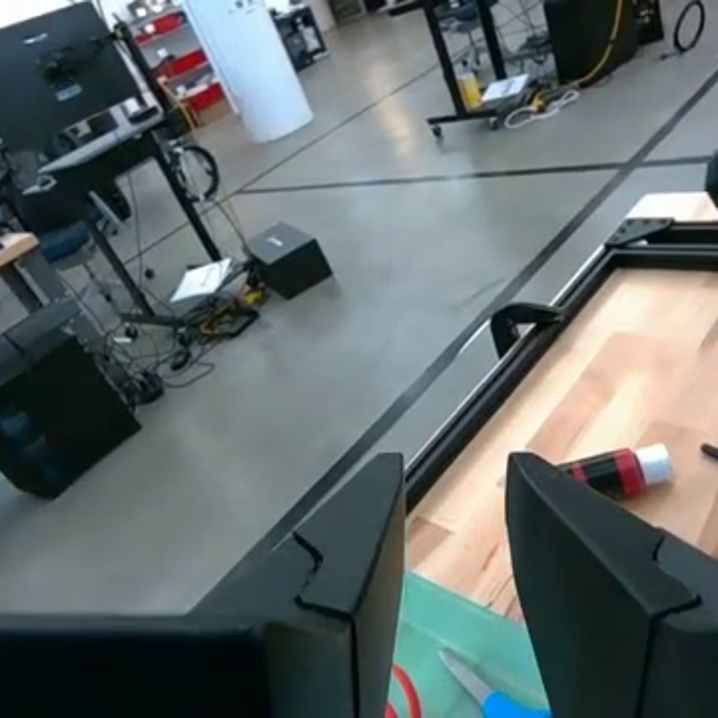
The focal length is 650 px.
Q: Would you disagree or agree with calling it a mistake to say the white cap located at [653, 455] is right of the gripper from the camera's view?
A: Disagree.
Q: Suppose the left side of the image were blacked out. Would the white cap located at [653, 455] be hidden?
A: No.
